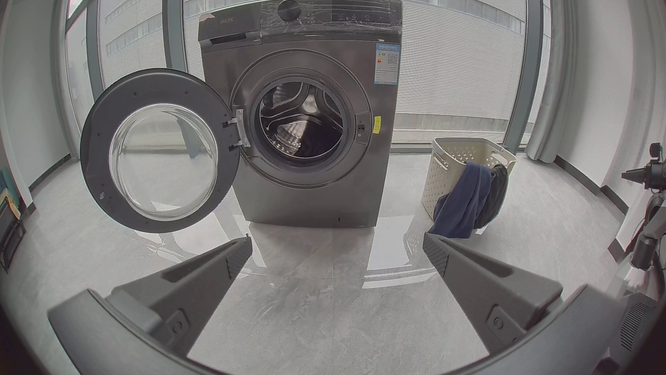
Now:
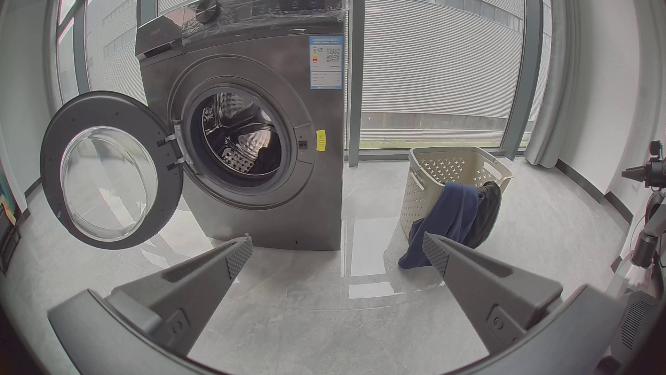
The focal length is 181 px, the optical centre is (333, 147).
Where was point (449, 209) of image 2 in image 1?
[469, 184]
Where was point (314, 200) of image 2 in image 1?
[362, 177]
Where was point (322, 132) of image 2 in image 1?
[378, 118]
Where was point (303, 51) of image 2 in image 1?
[371, 53]
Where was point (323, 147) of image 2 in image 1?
[377, 130]
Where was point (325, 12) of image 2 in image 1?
[390, 26]
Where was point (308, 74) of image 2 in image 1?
[373, 71]
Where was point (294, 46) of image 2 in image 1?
[364, 49]
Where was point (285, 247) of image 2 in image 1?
[326, 225]
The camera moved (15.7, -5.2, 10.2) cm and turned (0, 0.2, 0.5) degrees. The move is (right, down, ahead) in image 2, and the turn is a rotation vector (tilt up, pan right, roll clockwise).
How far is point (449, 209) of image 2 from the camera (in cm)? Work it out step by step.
Same point in image 1: (469, 184)
Lens distortion: too large to triangulate
Depth by eye ≈ 45.2 cm
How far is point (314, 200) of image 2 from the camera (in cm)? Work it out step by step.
Same point in image 1: (362, 177)
Lens distortion: small
Corrected for the turn = (362, 177) rotated by (0, -0.2, -0.5) degrees = (362, 177)
Shift in x = 362 - 314 = 48 px
Pixels from centre = 362 - 333 = 29 px
Depth = (focal length × move right - pixels from centre × move ahead) / shift = (181 × 15.7 - 29 × 10.2) / 48 = (2841.7 - 295.8) / 48 = 2545.9 / 48 = 53.0 cm
